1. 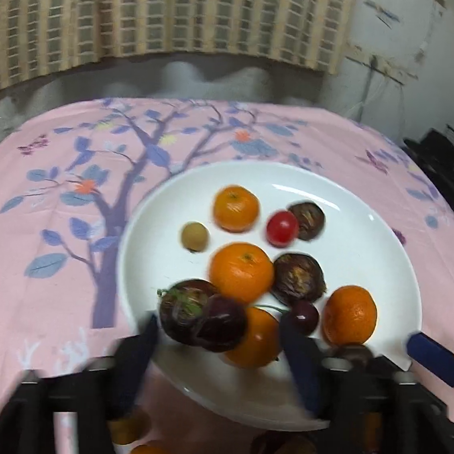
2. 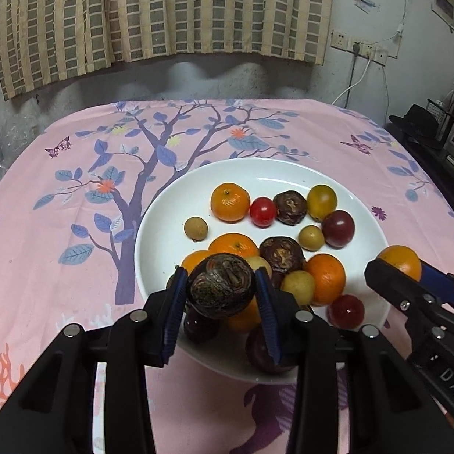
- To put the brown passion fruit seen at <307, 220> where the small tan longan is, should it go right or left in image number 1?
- left
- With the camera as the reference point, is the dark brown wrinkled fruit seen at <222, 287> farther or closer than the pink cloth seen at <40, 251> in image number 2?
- closer
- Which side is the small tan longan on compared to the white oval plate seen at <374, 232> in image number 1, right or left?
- left
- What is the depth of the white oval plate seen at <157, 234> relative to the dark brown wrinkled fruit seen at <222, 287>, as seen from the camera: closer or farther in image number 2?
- farther
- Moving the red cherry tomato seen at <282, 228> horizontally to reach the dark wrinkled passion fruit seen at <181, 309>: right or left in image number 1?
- left
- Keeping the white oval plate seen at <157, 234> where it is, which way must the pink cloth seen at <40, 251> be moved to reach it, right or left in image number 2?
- right
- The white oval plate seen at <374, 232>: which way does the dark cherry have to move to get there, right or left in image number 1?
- right
